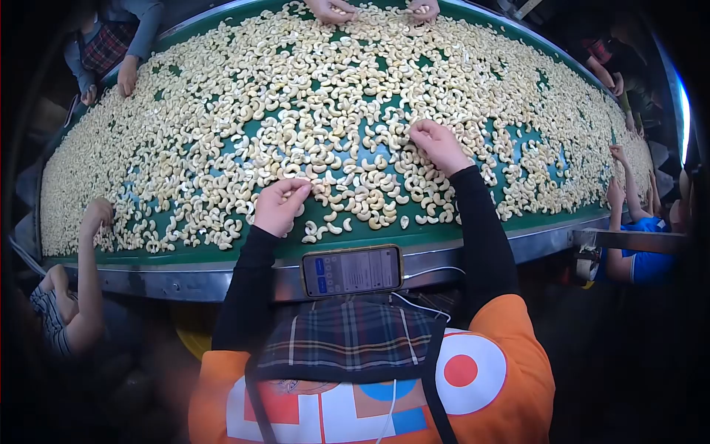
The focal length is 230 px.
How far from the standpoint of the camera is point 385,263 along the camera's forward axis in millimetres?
362

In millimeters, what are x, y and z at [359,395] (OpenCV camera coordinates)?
(-1, 162, 174)

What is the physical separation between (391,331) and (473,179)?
0.872 ft

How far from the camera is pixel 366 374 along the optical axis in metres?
0.182

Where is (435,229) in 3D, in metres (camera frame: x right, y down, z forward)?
(0.140, 0.007, 0.413)

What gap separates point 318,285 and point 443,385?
24.2 cm

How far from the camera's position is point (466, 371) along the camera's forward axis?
167 mm

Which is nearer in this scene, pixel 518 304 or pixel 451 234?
pixel 518 304

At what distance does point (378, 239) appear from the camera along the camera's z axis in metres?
0.399

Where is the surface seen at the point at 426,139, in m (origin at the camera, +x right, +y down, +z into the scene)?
(0.108, -0.141, 0.344)

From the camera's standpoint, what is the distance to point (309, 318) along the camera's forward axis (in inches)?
9.36

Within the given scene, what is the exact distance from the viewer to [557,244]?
1.430 feet

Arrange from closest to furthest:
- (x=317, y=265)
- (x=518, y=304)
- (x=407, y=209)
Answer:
(x=518, y=304) → (x=317, y=265) → (x=407, y=209)

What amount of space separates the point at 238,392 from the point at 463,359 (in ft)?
0.707

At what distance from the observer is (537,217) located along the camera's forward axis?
1.434ft

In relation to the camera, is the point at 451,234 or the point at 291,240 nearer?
the point at 291,240

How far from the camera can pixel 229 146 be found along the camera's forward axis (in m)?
0.363

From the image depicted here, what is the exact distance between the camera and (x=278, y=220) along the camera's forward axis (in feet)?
1.014

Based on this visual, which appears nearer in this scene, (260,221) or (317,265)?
(260,221)

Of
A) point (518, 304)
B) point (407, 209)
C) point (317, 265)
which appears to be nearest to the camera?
point (518, 304)

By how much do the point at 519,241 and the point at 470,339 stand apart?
316 mm

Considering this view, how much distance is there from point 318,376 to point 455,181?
0.340 m

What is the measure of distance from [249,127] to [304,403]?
43.4 centimetres
